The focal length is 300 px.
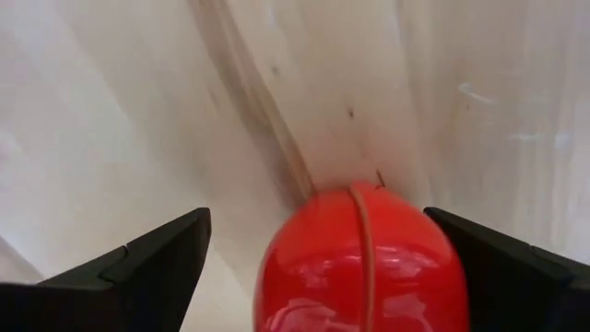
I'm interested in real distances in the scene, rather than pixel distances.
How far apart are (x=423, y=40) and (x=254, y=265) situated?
0.113 meters

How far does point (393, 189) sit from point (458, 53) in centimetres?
5.1

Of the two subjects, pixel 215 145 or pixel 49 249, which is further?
pixel 49 249

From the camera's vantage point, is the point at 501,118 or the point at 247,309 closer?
the point at 501,118

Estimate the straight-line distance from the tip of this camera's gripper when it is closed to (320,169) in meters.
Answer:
0.019

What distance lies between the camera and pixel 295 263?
2.90 inches

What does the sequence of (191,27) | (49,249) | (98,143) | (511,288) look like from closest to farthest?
1. (511,288)
2. (191,27)
3. (98,143)
4. (49,249)

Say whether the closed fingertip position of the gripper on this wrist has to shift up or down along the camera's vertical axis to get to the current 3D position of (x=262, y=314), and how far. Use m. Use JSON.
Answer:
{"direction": "down", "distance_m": 0.019}

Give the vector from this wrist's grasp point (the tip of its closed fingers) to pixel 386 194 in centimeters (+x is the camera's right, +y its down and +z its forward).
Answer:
(2.2, -1.0, -0.6)

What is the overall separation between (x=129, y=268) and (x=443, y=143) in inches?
4.06

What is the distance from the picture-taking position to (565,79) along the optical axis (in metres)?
0.094

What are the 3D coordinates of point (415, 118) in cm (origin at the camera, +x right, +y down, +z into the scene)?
(4.2, -1.7, 10.3)

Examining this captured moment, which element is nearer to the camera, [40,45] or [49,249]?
[40,45]

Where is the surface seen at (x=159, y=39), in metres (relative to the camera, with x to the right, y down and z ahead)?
(-0.042, -0.041, 0.094)

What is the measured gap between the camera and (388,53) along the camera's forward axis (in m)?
0.093

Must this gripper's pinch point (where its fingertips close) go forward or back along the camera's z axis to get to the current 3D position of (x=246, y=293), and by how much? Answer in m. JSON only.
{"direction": "forward", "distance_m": 0.041}

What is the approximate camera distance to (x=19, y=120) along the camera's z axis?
0.110 m

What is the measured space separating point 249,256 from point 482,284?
0.092 m

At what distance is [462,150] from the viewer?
107 millimetres

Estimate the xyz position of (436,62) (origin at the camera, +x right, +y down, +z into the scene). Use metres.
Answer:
(0.045, -0.033, 0.094)

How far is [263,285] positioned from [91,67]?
0.090m

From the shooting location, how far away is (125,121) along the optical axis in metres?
0.108

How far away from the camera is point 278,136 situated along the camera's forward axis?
109 millimetres

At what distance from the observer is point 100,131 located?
111 millimetres

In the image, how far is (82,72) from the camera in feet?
0.330

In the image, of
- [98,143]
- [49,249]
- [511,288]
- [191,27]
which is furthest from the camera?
[49,249]
